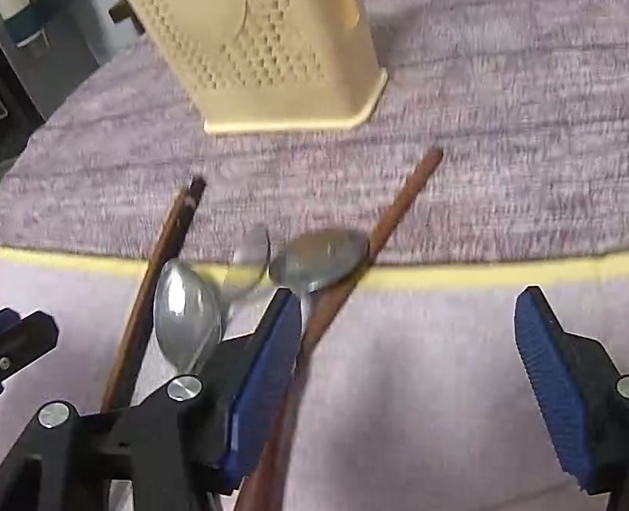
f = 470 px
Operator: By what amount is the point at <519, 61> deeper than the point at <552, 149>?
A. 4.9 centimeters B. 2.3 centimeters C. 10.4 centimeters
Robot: A. 4.9 centimeters
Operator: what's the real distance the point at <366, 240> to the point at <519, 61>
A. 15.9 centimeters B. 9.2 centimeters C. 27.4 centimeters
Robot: A. 15.9 centimeters
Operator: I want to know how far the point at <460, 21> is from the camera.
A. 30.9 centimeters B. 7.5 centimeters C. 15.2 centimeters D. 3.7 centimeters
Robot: A. 30.9 centimeters
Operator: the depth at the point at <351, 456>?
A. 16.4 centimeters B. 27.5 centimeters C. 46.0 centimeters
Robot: A. 16.4 centimeters
